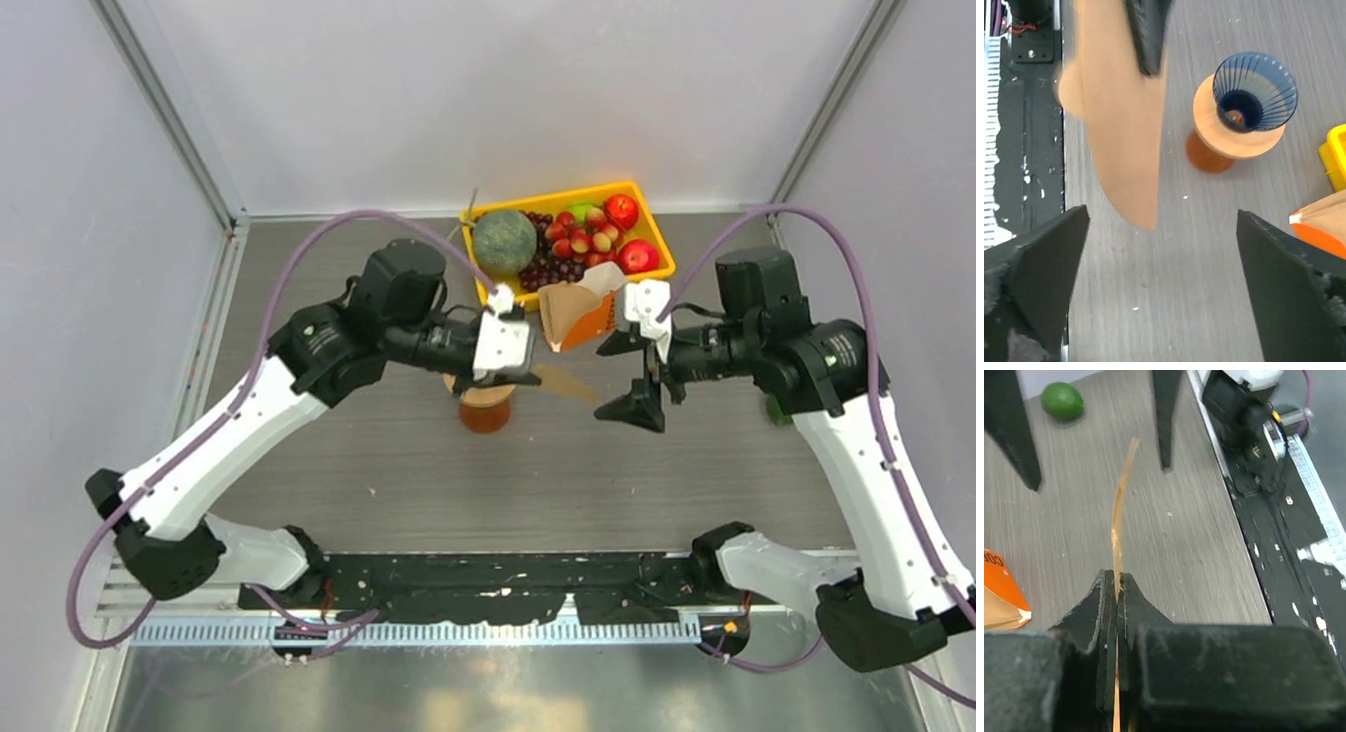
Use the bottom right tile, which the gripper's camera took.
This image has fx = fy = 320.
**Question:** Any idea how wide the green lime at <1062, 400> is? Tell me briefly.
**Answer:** It's about 82 mm across.

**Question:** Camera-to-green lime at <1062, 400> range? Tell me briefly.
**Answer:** 591 mm from the camera.

